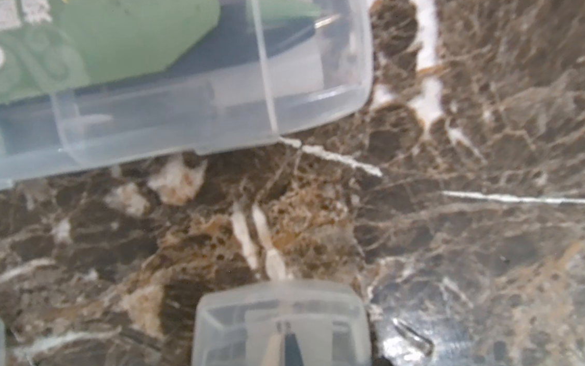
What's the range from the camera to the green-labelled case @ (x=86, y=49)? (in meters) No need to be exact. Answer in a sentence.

That's 0.07 m.

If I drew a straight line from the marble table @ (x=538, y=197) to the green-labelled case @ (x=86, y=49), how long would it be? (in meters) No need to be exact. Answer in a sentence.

It's about 0.11 m.

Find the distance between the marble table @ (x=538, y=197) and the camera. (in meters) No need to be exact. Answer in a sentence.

The camera is 0.09 m from the marble table @ (x=538, y=197).

